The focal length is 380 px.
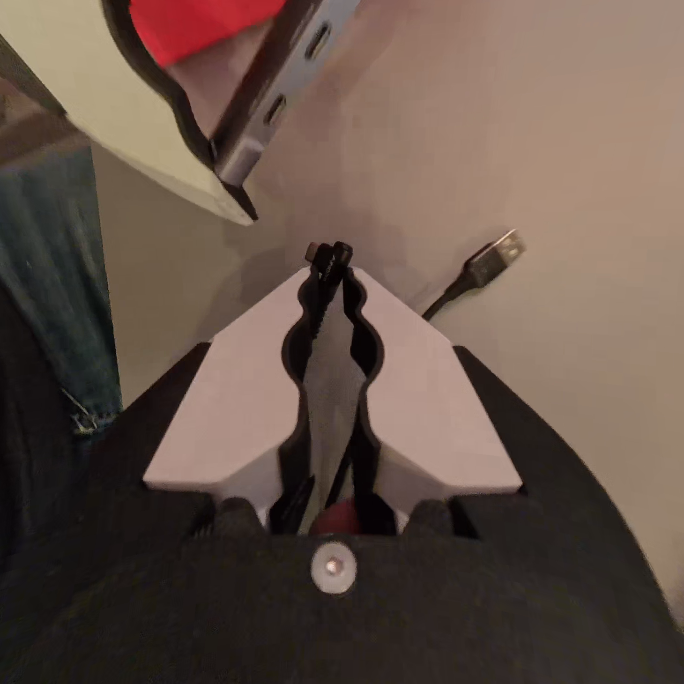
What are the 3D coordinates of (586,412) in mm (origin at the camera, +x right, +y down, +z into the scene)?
(100, 28, 162)

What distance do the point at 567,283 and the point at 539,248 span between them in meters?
0.02

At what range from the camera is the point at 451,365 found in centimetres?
9.0

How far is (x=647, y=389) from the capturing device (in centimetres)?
16.0

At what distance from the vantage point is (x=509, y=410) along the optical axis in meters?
0.08

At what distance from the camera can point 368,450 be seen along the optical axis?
7.4 centimetres

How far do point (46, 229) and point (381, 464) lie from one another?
0.30 meters

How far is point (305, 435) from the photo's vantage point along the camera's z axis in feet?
0.25

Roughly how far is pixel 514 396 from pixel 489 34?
235 mm

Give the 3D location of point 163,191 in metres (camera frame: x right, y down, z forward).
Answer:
(-0.111, -0.093, 0.222)

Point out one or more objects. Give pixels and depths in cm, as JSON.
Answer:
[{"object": "black usb-c plug", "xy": [328, 255], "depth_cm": 14.3}]

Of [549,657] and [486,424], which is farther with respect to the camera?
[486,424]

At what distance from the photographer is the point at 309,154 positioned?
0.692 feet

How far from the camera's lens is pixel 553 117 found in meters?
0.19

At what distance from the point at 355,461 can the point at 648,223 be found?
17.2 centimetres

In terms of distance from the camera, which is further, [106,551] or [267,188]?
[267,188]

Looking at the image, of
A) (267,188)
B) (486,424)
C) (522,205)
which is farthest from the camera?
(267,188)

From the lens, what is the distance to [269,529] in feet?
0.56
